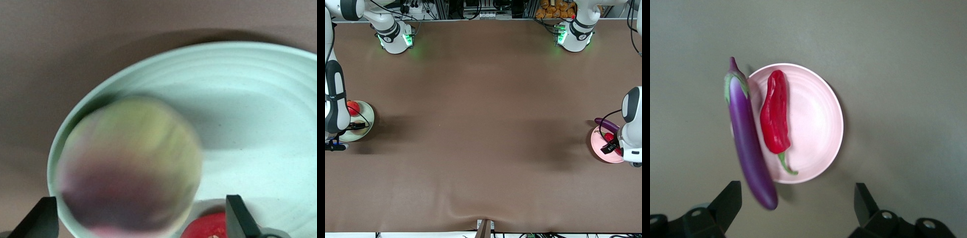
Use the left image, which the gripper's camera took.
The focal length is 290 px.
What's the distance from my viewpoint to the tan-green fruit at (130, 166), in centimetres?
13.3 centimetres.
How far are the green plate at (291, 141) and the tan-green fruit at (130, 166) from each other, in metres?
0.113 metres.
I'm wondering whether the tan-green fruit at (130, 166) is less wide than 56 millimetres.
Nope.
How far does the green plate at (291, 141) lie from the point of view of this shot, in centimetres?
18.6 centimetres.
